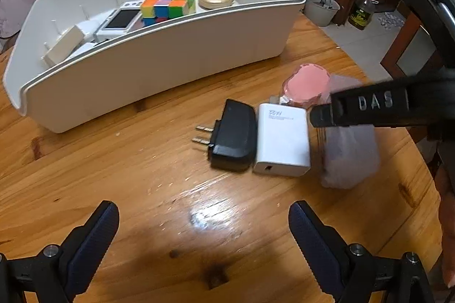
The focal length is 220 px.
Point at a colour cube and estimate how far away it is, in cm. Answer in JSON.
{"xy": [169, 6], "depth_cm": 21.4}
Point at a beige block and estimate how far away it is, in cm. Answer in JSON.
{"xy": [65, 43], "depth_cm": 22.8}
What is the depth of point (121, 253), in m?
0.159
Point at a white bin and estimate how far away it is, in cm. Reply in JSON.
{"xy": [164, 62], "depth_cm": 18.4}
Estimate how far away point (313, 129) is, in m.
0.200
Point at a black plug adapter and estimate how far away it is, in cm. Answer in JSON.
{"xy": [233, 135], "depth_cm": 17.6}
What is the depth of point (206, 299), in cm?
14.1
